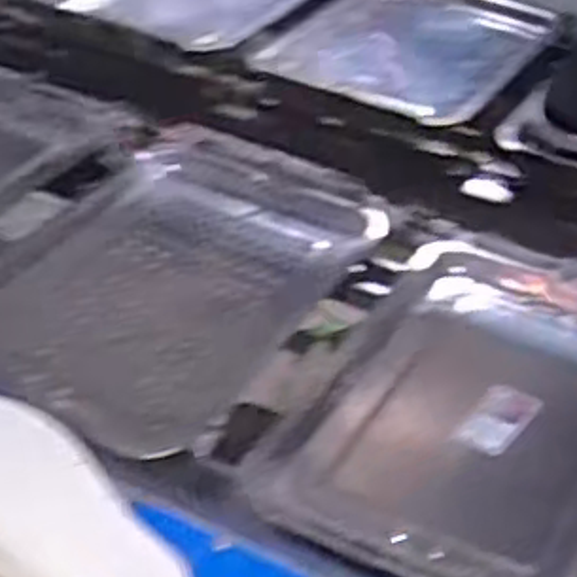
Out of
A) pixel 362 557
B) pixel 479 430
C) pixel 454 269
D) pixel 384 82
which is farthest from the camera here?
pixel 384 82

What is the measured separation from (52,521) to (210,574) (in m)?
0.14

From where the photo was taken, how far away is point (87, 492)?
691 mm

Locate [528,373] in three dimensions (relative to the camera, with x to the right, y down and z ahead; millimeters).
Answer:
(205, 72, 887)

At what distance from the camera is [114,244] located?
101.4 centimetres

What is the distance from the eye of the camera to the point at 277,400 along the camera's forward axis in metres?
0.87

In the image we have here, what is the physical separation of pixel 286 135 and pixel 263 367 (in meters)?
0.44

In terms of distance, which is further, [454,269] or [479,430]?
[454,269]

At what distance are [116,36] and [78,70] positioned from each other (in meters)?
0.12

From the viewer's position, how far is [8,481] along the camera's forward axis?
2.323 ft

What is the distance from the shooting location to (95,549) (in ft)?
2.17

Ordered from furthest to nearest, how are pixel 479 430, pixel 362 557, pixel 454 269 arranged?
pixel 454 269 > pixel 479 430 > pixel 362 557

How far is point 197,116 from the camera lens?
127.3 cm

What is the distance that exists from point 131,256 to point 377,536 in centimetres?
40.9

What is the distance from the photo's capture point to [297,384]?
87.6 centimetres

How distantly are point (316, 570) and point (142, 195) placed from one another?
46.0 centimetres

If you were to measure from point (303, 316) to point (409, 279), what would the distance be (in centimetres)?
10.0

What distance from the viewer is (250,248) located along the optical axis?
1.01 meters

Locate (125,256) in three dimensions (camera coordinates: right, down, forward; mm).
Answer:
(-144, -28, 999)

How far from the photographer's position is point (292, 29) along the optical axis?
140.0cm

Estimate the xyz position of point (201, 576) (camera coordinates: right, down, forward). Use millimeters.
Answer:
(-61, 206, 764)

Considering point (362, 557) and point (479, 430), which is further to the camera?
point (479, 430)

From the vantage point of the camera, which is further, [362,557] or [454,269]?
[454,269]
